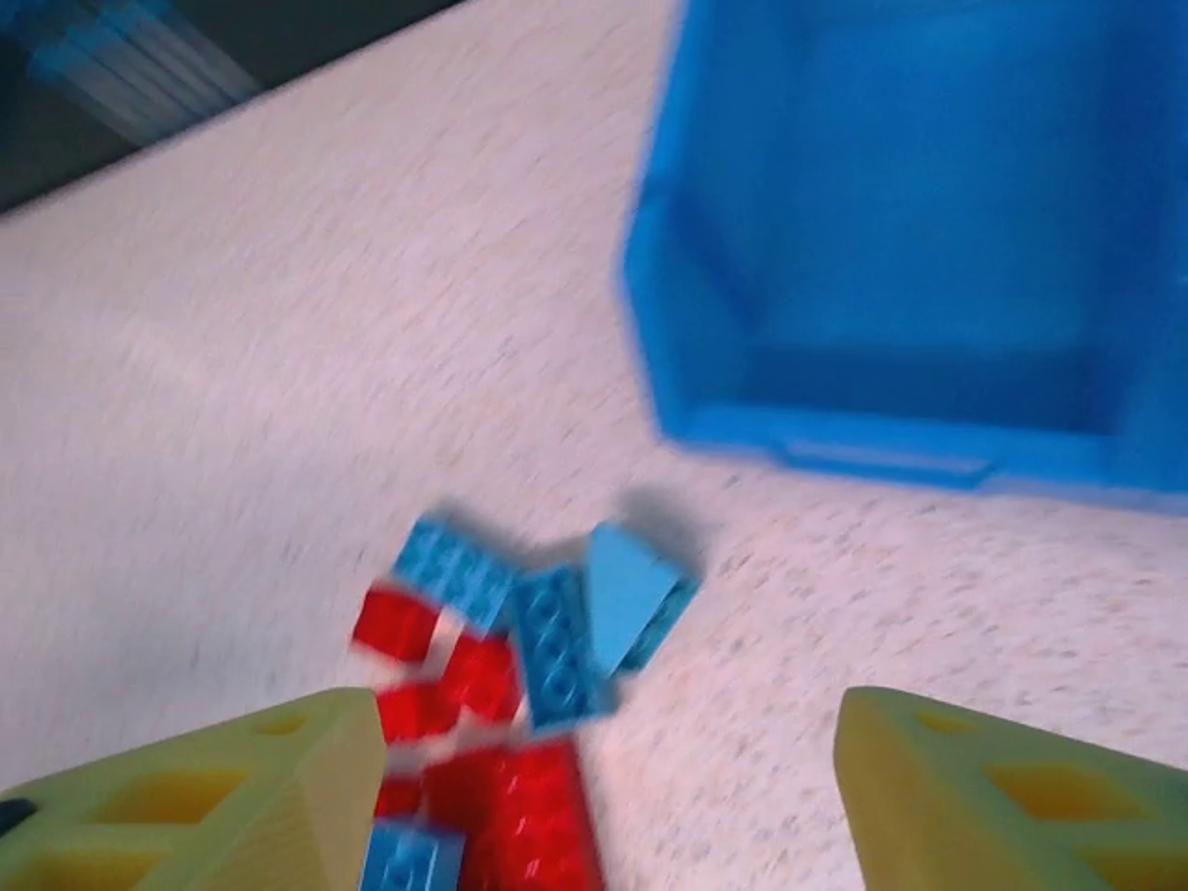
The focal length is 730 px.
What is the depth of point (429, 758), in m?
0.334
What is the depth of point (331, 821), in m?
0.077
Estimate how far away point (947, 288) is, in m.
0.288
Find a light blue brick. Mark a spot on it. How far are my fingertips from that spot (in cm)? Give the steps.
Where the fingertips would meet: pixel (607, 722), depth ≈ 9.3 cm
Light blue brick: pixel (637, 594), depth ≈ 28.1 cm
Forward = object depth - fingertip depth = 28.1 - 9.3 = 18.8 cm
Right of the fingertips ≈ 1.4 cm
Down from the fingertips ≈ 2.0 cm
Total distance = √(forward² + right² + down²) = √(18.8² + 1.4² + 2.0²) = 19.0 cm
